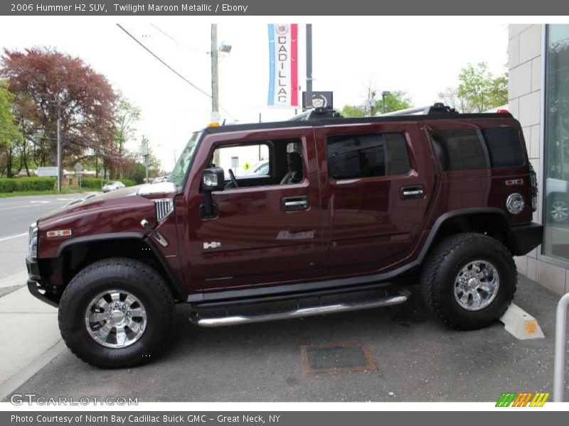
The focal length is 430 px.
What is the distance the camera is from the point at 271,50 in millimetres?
11031

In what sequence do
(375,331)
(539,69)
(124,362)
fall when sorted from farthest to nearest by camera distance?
(539,69) > (375,331) > (124,362)

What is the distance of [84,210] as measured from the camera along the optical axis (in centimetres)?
371

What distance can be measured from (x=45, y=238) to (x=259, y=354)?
2.12m

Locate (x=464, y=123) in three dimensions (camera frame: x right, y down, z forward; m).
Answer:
(1.80, -0.90, 4.30)

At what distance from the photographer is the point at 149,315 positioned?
145 inches

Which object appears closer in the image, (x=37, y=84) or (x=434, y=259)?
(x=434, y=259)

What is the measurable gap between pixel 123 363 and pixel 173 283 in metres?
0.79

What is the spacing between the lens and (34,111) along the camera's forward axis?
149ft

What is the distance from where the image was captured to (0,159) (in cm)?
4850

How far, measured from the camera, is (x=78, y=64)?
49.4 m

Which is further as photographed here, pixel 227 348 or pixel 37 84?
pixel 37 84

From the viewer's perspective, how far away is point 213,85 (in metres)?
16.3

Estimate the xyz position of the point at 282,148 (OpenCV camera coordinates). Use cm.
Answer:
(-2, -72, 473)

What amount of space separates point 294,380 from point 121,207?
205 cm

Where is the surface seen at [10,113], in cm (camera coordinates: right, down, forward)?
(-2400, -868, 3762)

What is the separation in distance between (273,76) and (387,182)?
802cm

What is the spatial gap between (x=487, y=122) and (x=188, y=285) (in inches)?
132

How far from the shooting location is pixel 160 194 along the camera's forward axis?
378 centimetres

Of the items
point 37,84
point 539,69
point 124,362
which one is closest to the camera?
point 124,362

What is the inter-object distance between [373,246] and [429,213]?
25.0 inches

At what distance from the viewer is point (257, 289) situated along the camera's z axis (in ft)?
12.9
